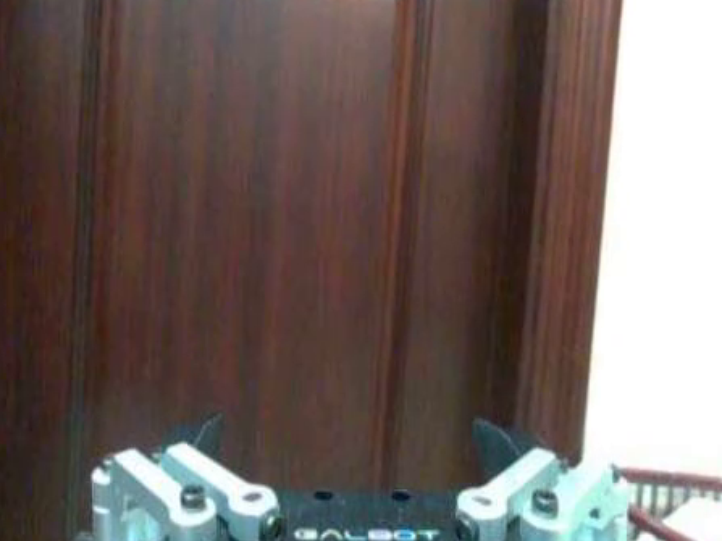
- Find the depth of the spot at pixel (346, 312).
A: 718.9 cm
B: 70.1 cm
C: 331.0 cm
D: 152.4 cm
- B
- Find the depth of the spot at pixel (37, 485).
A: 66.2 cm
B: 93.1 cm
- A
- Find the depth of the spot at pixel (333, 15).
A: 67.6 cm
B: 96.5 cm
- A
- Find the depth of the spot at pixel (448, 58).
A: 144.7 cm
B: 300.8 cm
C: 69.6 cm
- C
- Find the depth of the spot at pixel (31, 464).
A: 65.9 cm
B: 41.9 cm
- A
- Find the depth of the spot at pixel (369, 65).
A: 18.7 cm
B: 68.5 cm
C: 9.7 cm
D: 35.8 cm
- B
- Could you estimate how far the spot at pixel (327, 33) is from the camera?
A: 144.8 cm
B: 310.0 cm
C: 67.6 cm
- C
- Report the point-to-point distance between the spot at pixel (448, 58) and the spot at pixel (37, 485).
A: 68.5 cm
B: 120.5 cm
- A
